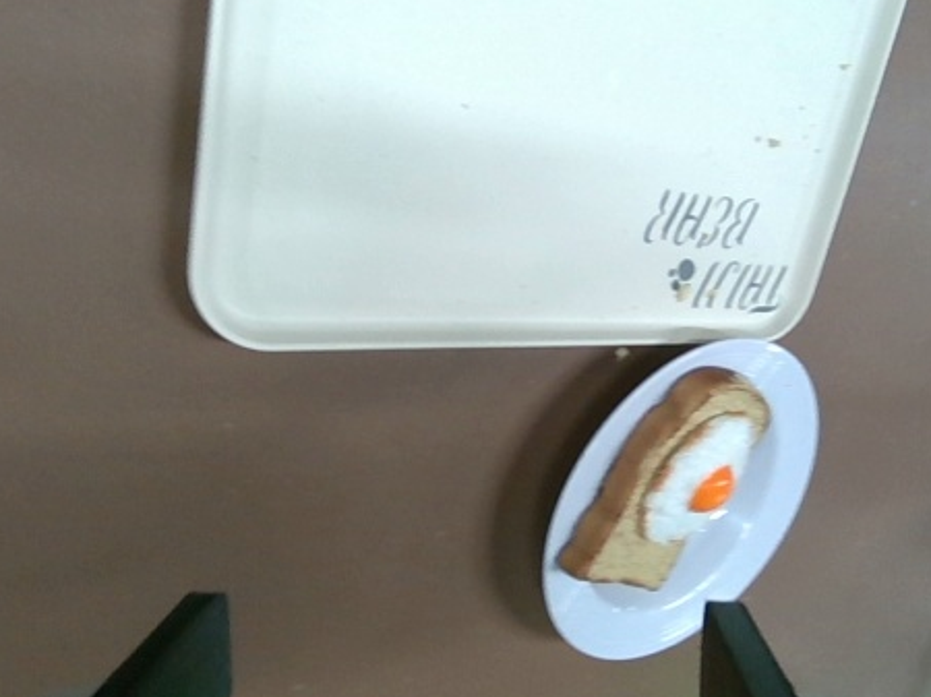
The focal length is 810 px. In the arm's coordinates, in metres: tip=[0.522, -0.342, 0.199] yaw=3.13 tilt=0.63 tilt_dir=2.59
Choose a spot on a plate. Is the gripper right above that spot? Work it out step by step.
Plate: pixel (781, 456)
Going straight down, the gripper lands at: (228, 340)
Offset right in the picture ≈ 0.327 m
Offset up in the picture ≈ -0.155 m
Picture right, in the arm's axes = (cos(yaw), sin(yaw)) = (cos(3.13), sin(3.13)) = (-1.000, 0.012)
Picture up, in the arm's axes = (-sin(yaw), cos(yaw)) = (-0.012, -1.000)
Move = offset right × picture right + offset up × picture up = 0.327 × (-1.000, 0.012) + (-0.155) × (-0.012, -1.000) = (-0.325, 0.159) m
New position = tip + move = (0.522, -0.342) + (-0.325, 0.159) = (0.197, -0.183) m
Distance to move = √((-0.325)² + 0.159²) = 0.362 m
Lined up (within 0.02 m)? 0.362 ≥ 0.02, so no
